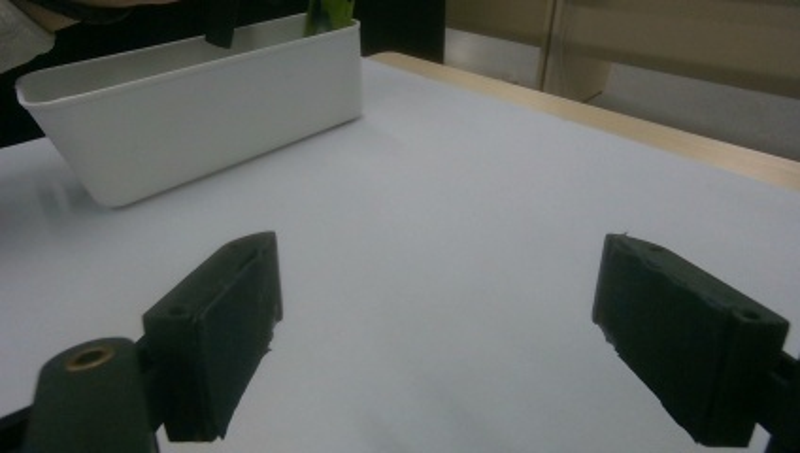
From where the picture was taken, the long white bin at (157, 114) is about 12.5in away.
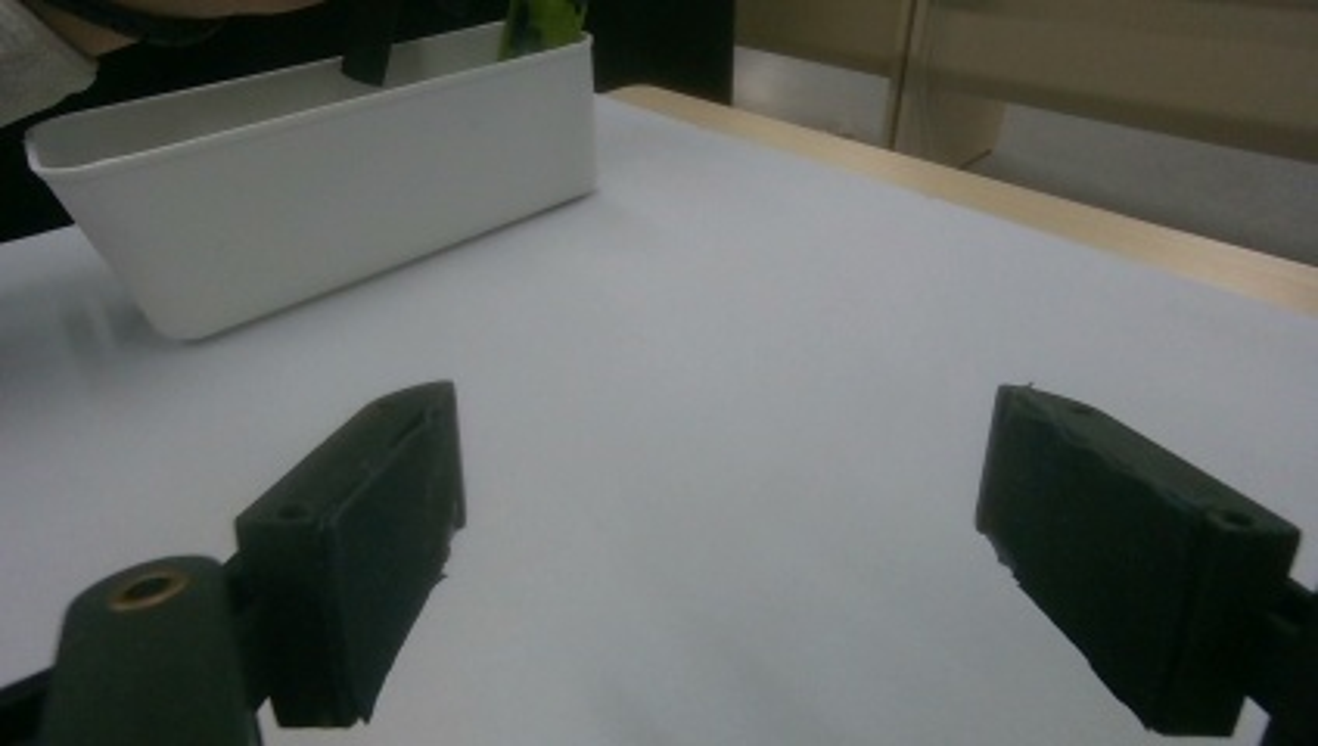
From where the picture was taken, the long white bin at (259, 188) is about 12.6in away.
